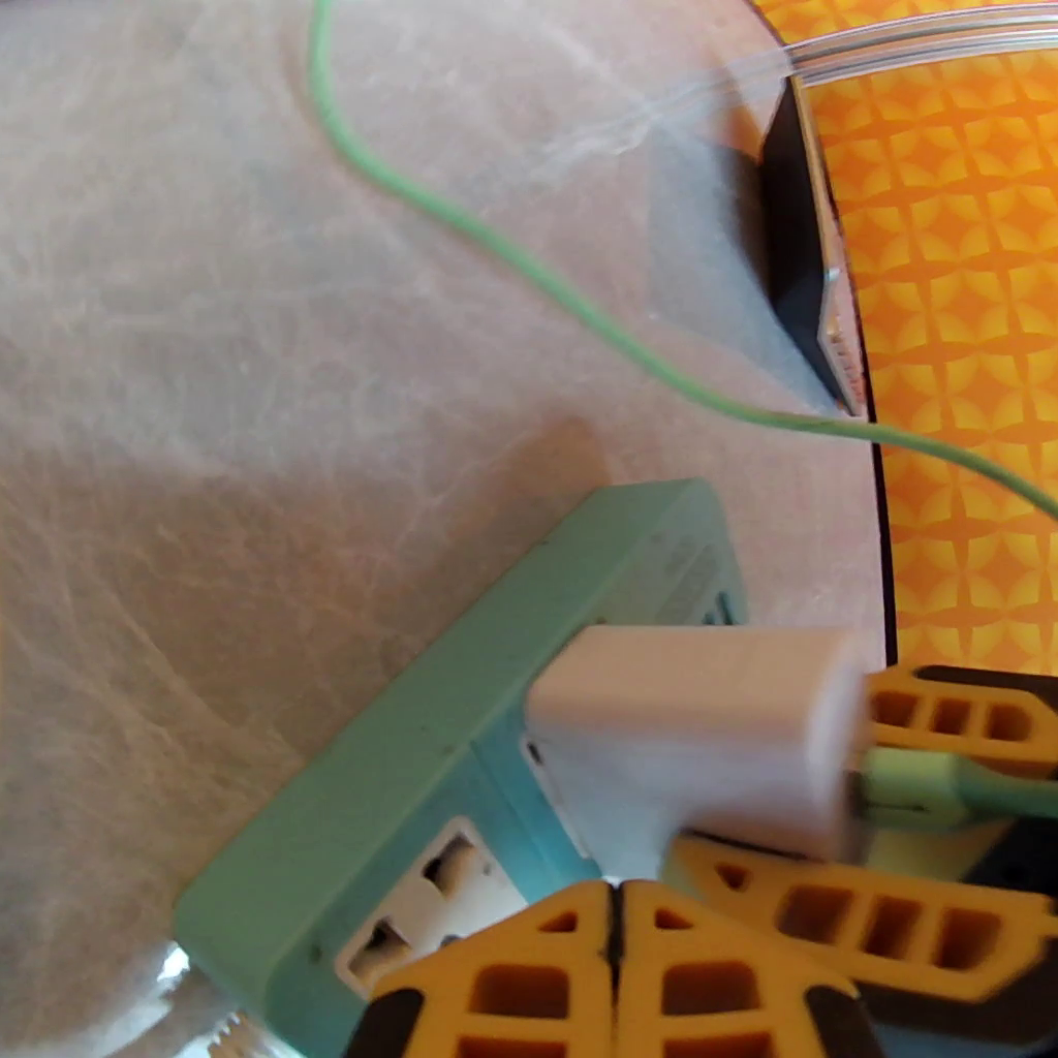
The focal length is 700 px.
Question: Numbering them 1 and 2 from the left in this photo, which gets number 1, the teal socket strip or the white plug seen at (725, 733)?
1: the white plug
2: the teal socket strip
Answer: 2: the teal socket strip

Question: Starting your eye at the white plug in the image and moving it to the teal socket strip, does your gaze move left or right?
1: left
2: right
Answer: 1: left

